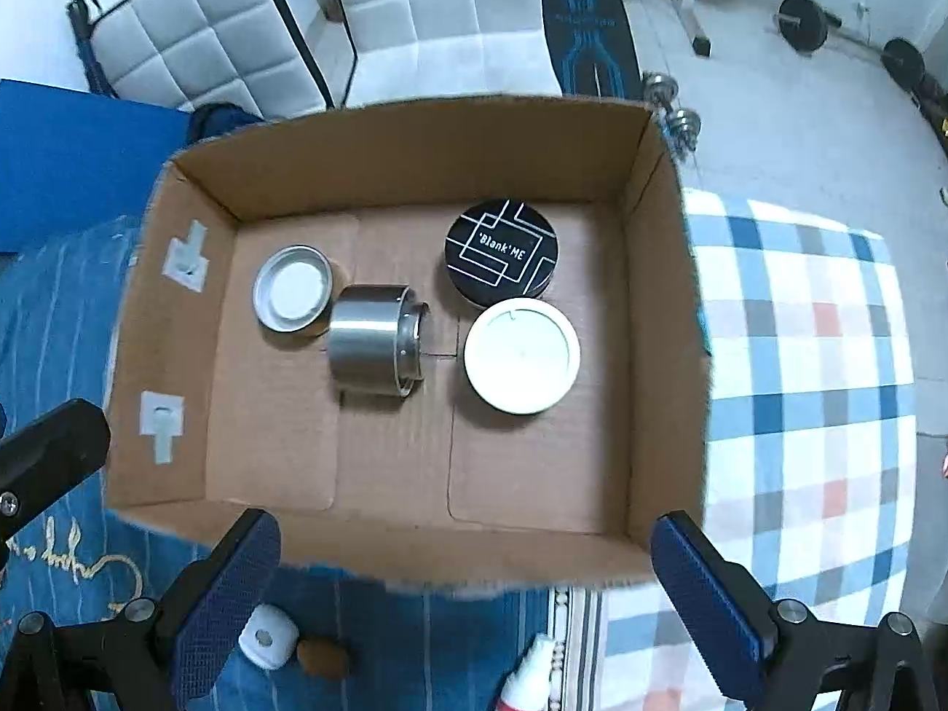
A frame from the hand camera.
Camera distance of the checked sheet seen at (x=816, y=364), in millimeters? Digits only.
270
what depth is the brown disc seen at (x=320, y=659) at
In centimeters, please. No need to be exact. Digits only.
27
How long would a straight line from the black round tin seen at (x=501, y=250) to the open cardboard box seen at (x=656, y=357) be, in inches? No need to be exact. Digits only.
5
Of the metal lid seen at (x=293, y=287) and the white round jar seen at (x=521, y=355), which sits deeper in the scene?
metal lid
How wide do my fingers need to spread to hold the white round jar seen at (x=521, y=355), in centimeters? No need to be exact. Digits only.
7
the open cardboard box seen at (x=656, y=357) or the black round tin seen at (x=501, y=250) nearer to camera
open cardboard box
